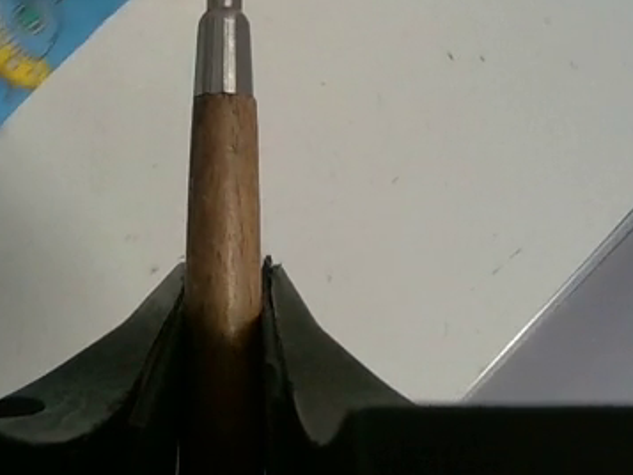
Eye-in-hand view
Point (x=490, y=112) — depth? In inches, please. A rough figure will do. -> 16 in
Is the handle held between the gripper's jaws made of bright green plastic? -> No, it is brown wood.
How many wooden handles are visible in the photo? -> One wooden handle.
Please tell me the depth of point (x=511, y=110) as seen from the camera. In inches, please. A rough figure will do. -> 16 in
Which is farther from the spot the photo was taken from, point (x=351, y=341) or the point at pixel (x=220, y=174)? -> point (x=351, y=341)
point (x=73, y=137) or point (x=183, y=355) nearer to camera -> point (x=183, y=355)
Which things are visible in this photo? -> A wooden-handled tool with a metal collar, dark gripper jaws, a white surface, a blue area with yellow markings, and a greyish panel are visible.
